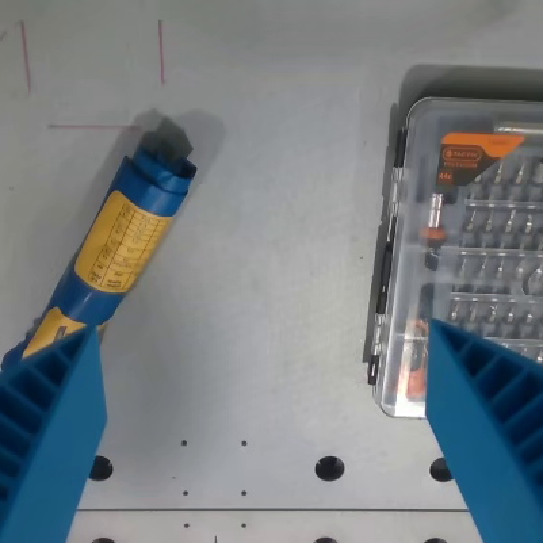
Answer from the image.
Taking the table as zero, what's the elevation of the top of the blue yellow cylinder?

About 3.6 cm.

